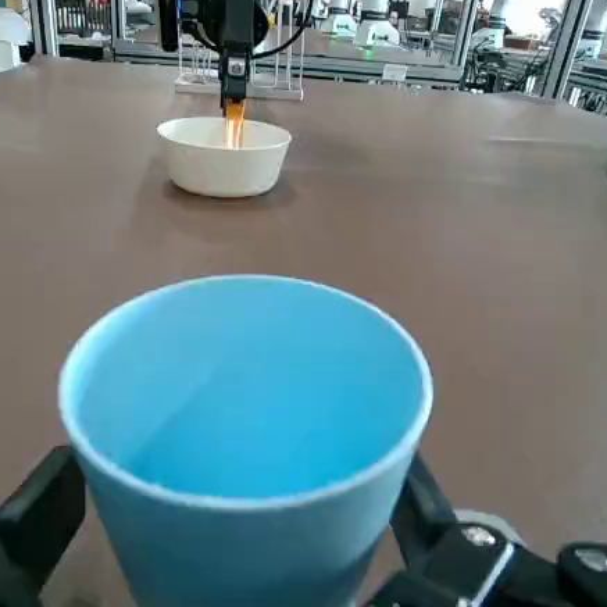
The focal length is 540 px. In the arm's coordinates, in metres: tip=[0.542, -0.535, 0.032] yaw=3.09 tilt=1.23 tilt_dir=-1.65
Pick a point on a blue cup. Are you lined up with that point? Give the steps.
Blue cup: pixel (246, 456)
Going straight down, the gripper lands at: (240, 456)
Error right in the image ~ 0.002 m
Error up in the image ~ 0.000 m
Image right, in the arm's axes = (cos(yaw), sin(yaw)) = (cos(3.09), sin(3.09)) = (-0.999, 0.052)
Image up, in the arm's axes = (-sin(yaw), cos(yaw)) = (-0.052, -0.999)
Move = error right * image right + error up * image up = 0.002 * (-0.999, 0.052) + 0.000 * (-0.052, -0.999) = (-0.002, 0.000) m
Target = tip + move = (0.542, -0.535) + (-0.002, 0.000) = (0.540, -0.535) m
Distance to move = sqrt((-0.002)**2 + 0.000**2) = 0.002 m
Lined up (within 0.02 m)? 0.002 < 0.02, so yes
